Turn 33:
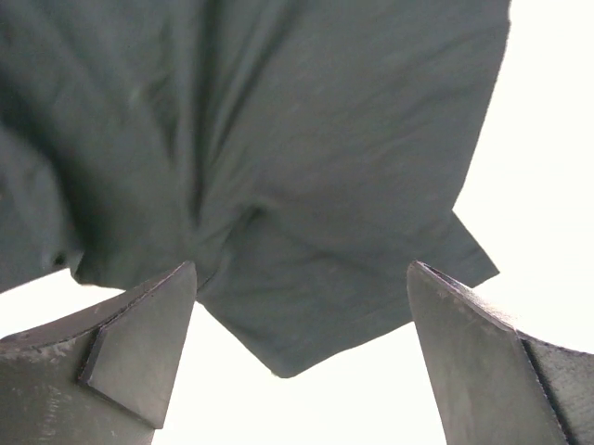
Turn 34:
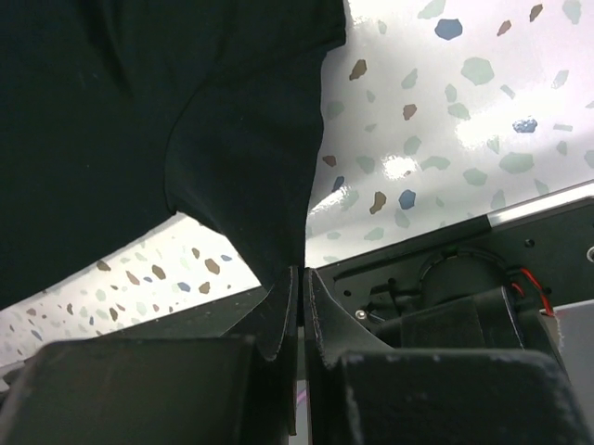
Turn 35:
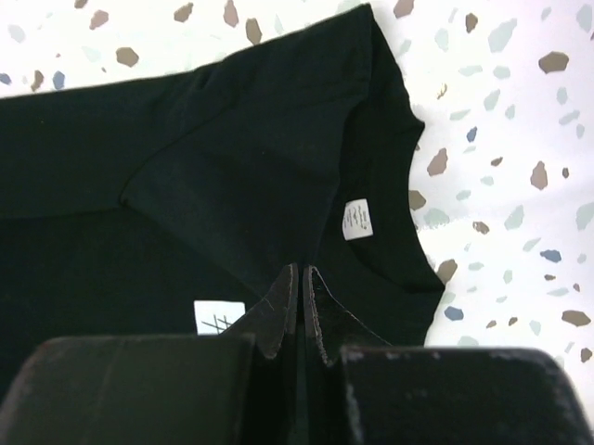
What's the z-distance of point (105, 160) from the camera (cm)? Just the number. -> 32.0
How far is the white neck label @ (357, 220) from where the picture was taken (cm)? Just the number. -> 30.1
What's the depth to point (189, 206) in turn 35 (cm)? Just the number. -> 30.8
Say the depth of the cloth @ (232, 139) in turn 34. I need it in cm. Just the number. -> 27.3
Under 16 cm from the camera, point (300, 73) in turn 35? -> no
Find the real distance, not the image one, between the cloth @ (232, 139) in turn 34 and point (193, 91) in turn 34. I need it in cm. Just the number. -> 5.5
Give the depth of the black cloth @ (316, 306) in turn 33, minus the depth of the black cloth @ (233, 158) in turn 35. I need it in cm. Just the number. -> -4.5
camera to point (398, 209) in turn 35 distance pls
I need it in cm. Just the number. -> 29.3
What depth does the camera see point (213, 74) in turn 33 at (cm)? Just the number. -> 23.9
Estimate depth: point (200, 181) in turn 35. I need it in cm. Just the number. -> 30.4
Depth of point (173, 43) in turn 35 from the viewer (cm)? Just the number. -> 29.7
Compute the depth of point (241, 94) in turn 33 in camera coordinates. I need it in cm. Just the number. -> 23.9
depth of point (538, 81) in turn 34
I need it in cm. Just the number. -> 21.9
